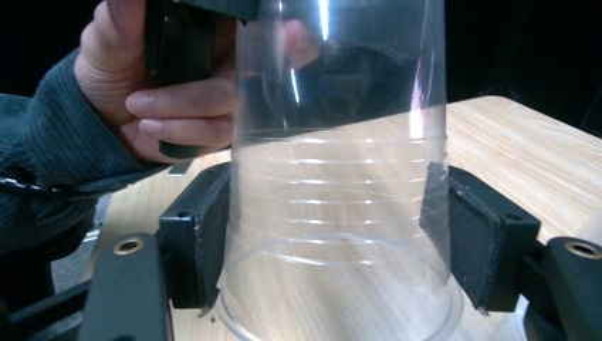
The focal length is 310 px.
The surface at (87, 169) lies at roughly 7.2 inches from the camera.
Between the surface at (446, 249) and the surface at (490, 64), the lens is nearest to the surface at (446, 249).
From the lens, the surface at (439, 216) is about 3.0 inches away.
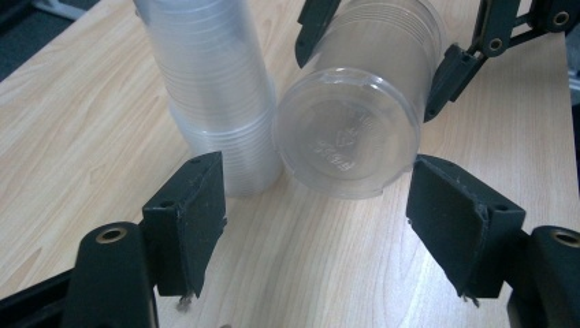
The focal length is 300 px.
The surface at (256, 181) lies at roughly 9.5 inches from the camera.
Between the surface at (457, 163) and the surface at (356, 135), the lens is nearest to the surface at (356, 135).
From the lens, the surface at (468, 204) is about 2.9 inches away.
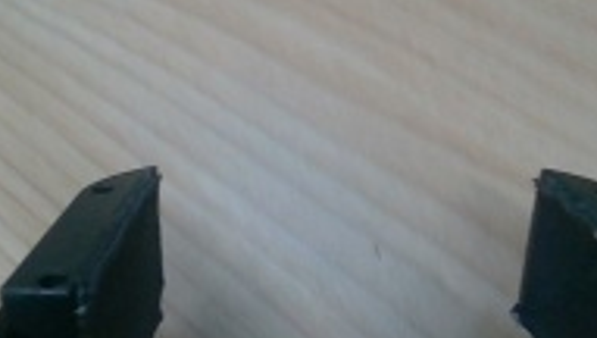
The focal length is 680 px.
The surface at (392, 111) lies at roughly 5.5 inches from the camera.
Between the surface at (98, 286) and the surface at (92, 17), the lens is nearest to the surface at (98, 286).
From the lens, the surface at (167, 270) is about 4.7 inches away.
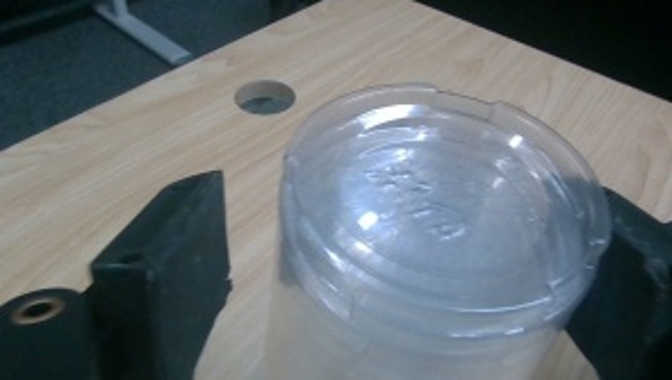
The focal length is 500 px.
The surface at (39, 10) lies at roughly 66.6 inches from the camera.
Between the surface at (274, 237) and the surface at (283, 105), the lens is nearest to the surface at (274, 237).
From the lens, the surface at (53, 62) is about 58.0 inches away.
